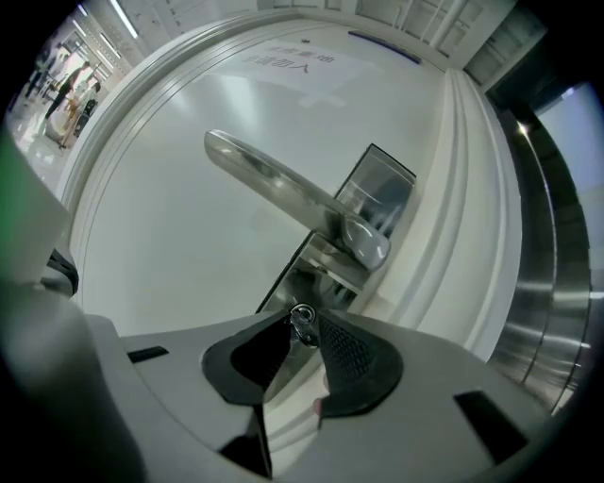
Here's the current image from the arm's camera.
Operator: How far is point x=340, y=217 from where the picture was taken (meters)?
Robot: 0.071m
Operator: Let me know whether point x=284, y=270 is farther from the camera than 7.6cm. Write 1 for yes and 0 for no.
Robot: 1
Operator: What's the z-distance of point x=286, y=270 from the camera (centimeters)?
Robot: 13.4cm
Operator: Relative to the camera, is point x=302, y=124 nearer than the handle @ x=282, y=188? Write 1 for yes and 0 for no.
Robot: 0
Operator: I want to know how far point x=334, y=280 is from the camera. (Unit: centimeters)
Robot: 12.3cm
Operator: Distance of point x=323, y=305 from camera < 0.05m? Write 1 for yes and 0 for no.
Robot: 0
